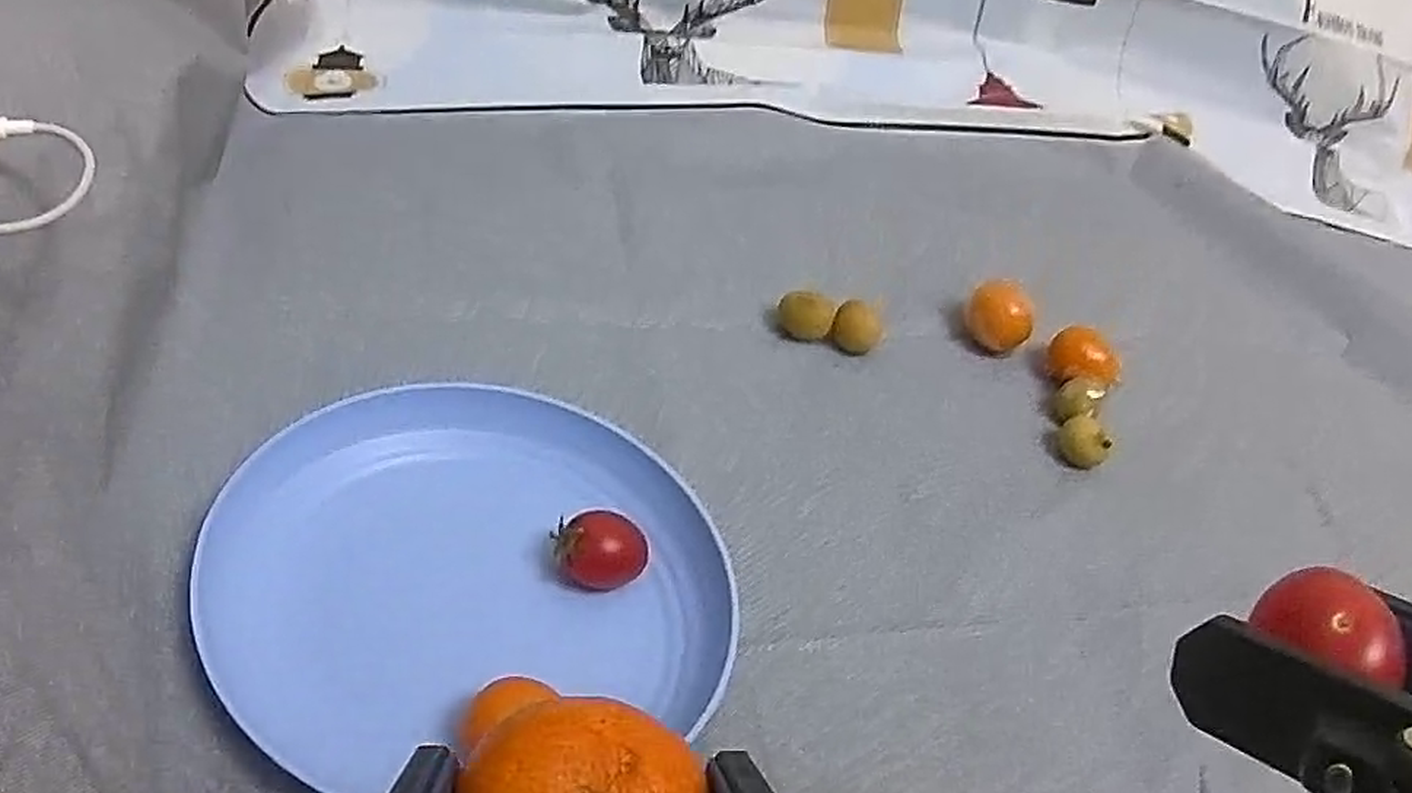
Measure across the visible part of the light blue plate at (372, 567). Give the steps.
Physical size ≈ 19.8 cm
Edges: (195, 641), (710, 523)
Size in pixels = sqrt((710 - 195)^2 + (641 - 523)^2) = 528 px
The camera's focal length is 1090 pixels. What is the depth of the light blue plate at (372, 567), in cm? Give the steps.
Depth = focal length * physical size / size in pixels = 1090 * 19.8 / 528 = 40.9 cm
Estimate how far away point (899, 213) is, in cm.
63.2
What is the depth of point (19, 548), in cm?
31.6
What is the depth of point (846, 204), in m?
0.632
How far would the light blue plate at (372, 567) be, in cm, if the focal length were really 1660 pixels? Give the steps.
Depth = focal length * physical size / size in pixels = 1660 * 19.8 / 528 = 62.2 cm
